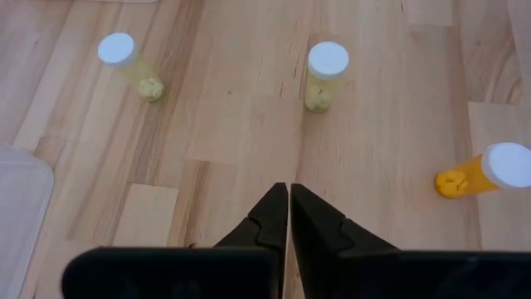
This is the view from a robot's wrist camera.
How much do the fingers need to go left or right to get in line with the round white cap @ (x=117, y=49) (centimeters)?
Left: 11.7 cm.
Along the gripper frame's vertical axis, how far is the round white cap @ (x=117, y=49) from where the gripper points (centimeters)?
Up: 5.9 cm.
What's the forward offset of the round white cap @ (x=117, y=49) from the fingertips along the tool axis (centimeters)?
10.5 cm.
